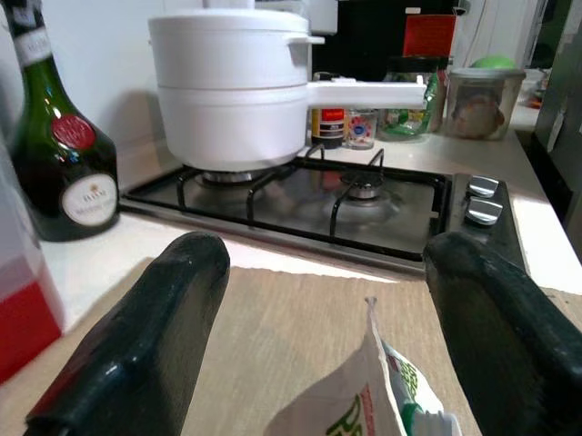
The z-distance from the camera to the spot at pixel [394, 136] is 78 centimeters.
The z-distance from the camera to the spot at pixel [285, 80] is 43 centimeters.
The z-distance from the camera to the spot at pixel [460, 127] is 79 centimeters.
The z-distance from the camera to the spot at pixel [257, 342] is 26 centimeters.
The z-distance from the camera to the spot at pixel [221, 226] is 40 centimeters.
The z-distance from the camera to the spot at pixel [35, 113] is 35 centimeters.
